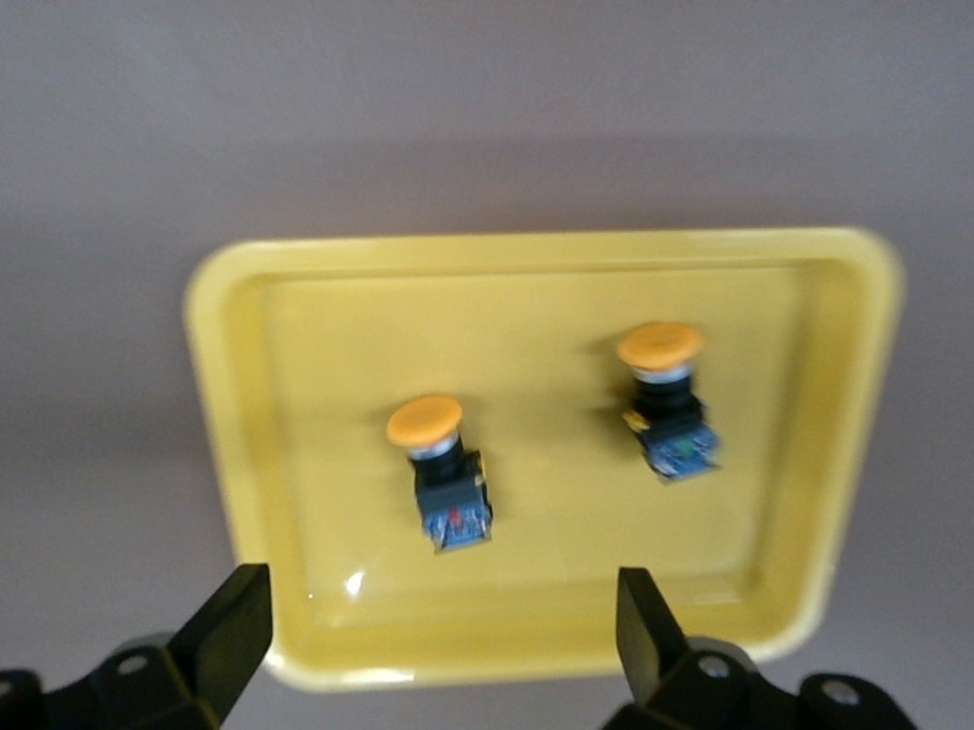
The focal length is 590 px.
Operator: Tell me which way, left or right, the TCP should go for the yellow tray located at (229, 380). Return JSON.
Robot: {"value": "left"}
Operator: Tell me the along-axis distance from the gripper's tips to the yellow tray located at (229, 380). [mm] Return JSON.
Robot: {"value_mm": 128}
